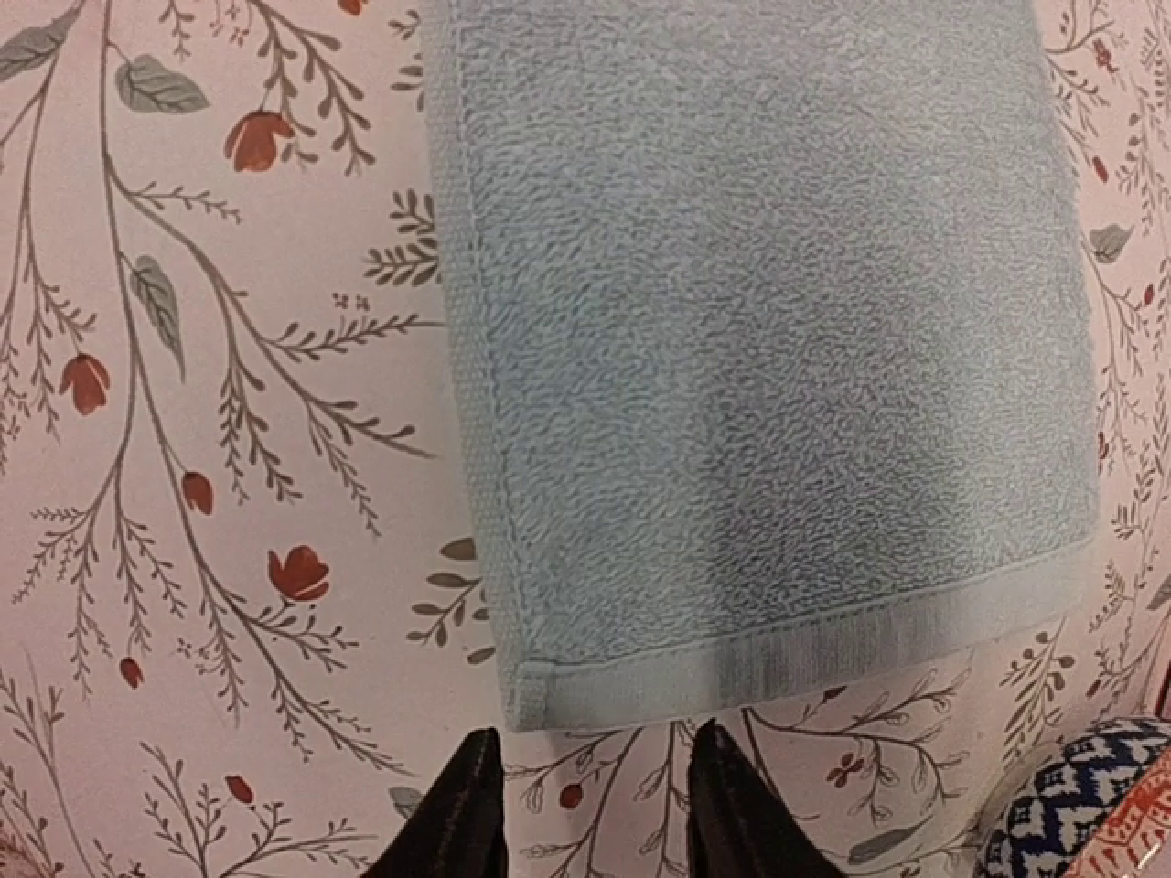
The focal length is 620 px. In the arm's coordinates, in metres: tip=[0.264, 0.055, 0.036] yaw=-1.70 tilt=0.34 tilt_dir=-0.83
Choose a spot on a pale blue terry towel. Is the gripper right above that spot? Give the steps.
Pale blue terry towel: pixel (771, 311)
Spot straight below the gripper: (561, 663)
Error right in the image ~ 0.045 m
Error up in the image ~ 0.070 m
Image right, in the arm's axes = (cos(yaw), sin(yaw)) = (cos(-1.70), sin(-1.70)) = (-0.129, -0.992)
Image up, in the arm's axes = (-sin(yaw), cos(yaw)) = (0.992, -0.129)
Move = error right * image right + error up * image up = 0.045 * (-0.129, -0.992) + 0.070 * (0.992, -0.129) = (0.064, -0.054) m
Target = tip + move = (0.264, 0.055) + (0.064, -0.054) = (0.328, 0.001) m
Distance to move = sqrt(0.064**2 + (-0.054)**2) = 0.084 m
Lined up (within 0.02 m)? 0.084 >= 0.02, so no
